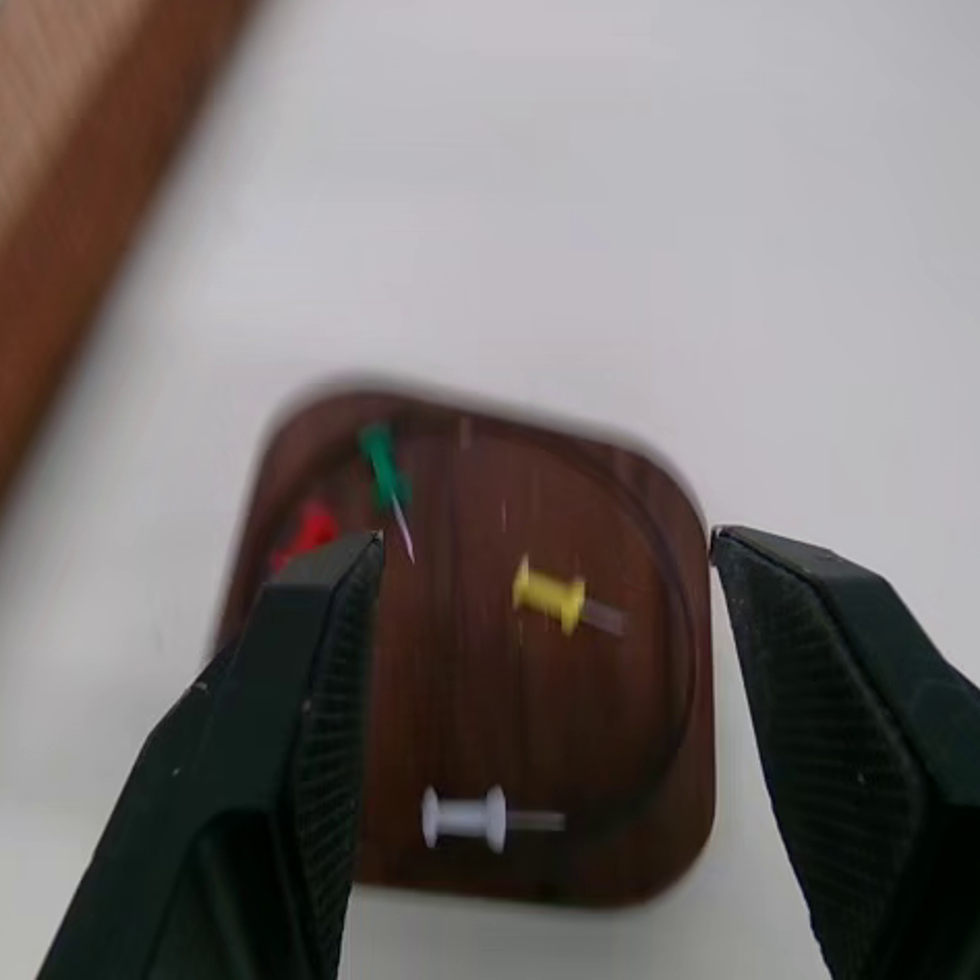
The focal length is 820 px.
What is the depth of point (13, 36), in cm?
17.0
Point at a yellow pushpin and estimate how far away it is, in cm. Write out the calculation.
Location: (535, 591)
Edges: (516, 576), (622, 631)
Apparent size = √((622 - 516)² + (631 - 576)²) = 119 px
Real size ≈ 2.4 cm
Distance = focal length × real size / apparent size = 820 × 2.4 / 119 = 16.5 cm
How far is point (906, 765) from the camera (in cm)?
6.0
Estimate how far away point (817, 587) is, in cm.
7.7
